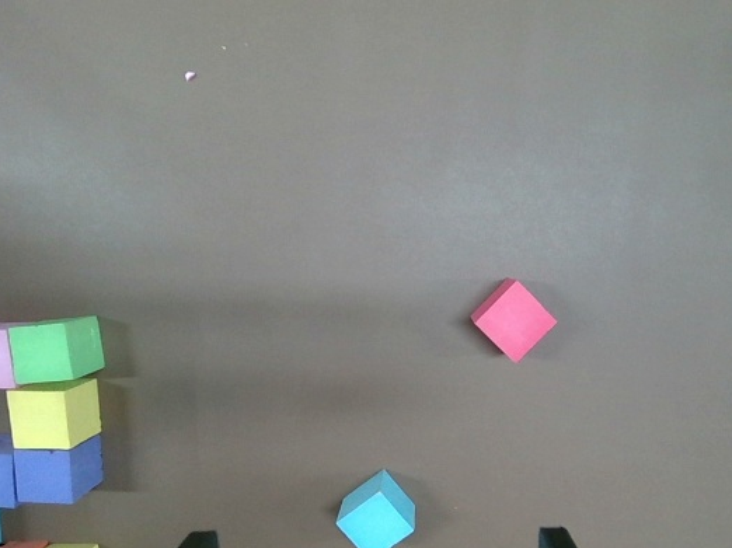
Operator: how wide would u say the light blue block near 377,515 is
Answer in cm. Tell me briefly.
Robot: 7.5 cm wide.
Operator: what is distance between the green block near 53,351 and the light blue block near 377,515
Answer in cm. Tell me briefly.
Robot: Close to 36.7 cm.
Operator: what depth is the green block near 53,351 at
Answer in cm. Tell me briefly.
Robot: Close to 53.8 cm.
